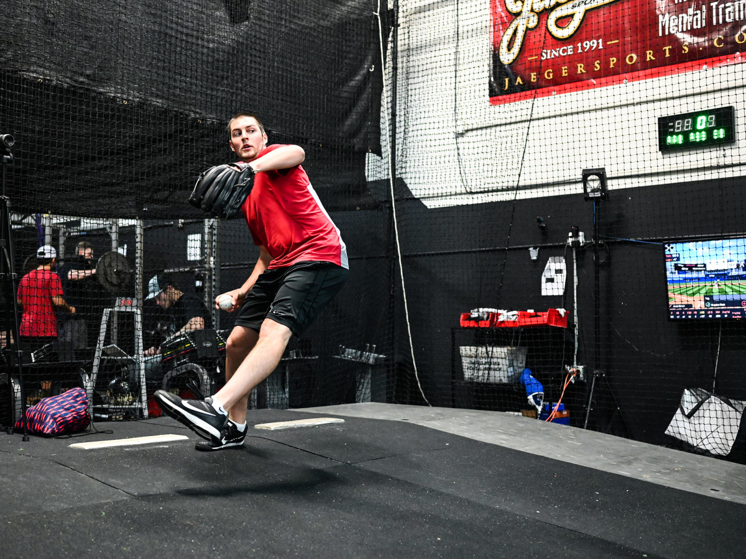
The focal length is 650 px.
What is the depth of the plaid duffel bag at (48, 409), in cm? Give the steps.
Opposite edges: (14, 430), (88, 405)
Physical span ≈ 41.4 cm
Apparent span = √((88 - 14)² + (430 - 405)²) = 78 px
Distance from the camera = focal length × physical span / apparent span = 650 × 41.4 / 78 = 345.0 cm
